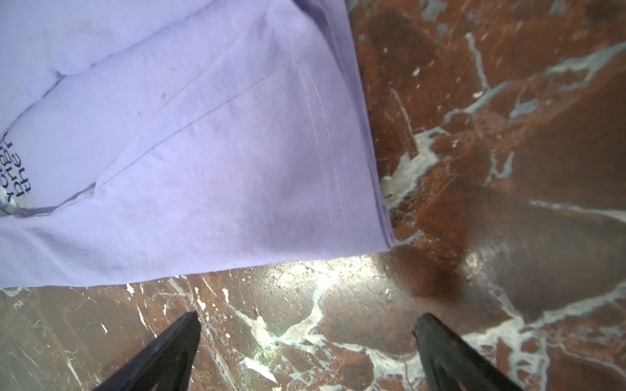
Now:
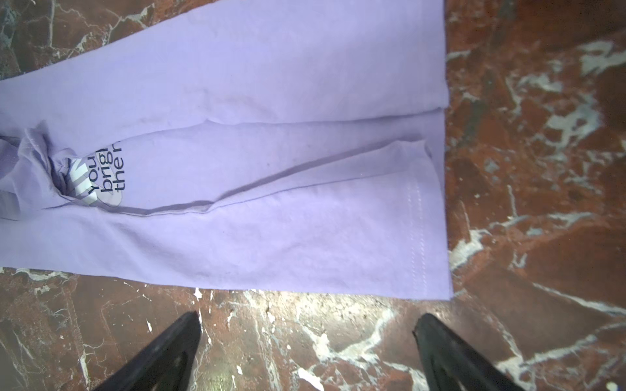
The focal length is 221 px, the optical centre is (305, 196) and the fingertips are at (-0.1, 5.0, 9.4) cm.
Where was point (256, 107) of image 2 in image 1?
[96, 32]
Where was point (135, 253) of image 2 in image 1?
[55, 257]
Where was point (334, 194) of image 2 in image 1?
[215, 129]
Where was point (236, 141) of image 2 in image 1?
[100, 92]
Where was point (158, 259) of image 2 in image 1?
[74, 260]
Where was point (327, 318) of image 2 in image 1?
[257, 297]
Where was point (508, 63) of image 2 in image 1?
out of view
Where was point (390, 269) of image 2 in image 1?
[303, 220]
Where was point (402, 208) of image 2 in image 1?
[303, 122]
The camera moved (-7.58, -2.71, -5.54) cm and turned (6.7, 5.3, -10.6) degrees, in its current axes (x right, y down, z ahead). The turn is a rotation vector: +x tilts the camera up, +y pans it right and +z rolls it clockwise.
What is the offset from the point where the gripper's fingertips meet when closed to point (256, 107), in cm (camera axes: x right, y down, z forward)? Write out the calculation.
Match in image 1: (96, 32)
Lens distortion: small
With the camera's turn undone = (96, 32) rotated by (-6.7, -5.3, 10.6) degrees = (108, 21)
Disparity in x = 108 − 256 = -148 px
Pixels from centre = 108 − 305 = -197 px
Depth = (focal length × move right − pixels from centre × move ahead) ÷ disparity = (221 × (-7.58) − (-197) × (-5.54)) ÷ (-148) = (-1675.18 − 1091.38) ÷ (-148) = -2766.56 ÷ (-148) = 18.7 cm
Right of the camera ≈ -4.2 cm
Down from the camera ≈ -7.1 cm
From the fingertips = (right, down, depth) − fingertips = (-4.2, -7.1, 18.7) − (-0.1, 5.0, 9.4) = (-4.1, -12.1, 9.3) cm
Between the fingers? no
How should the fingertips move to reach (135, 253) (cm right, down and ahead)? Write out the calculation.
Match in image 1: (55, 257)
Lens distortion: small
With the camera's turn undone = (55, 257) rotated by (-6.7, -5.3, 10.6) degrees = (-17, 238)
Disparity in x = -17 − 135 = -152 px
Pixels from centre = -17 − 305 = -322 px
Depth = (focal length × move right − pixels from centre × move ahead) ÷ disparity = (221 × (-7.58) − (-322) × (-5.54)) ÷ (-152) = (-1675.18 − 1783.88) ÷ (-152) = -3459.06 ÷ (-152) = 22.8 cm
Right of the camera ≈ -17.6 cm
Down from the camera ≈ 5.5 cm
From the fingertips = (right, down, depth) − fingertips = (-17.6, 5.5, 22.8) − (-0.1, 5.0, 9.4) = (-17.5, 0.5, 13.4) cm
Between the fingers? no
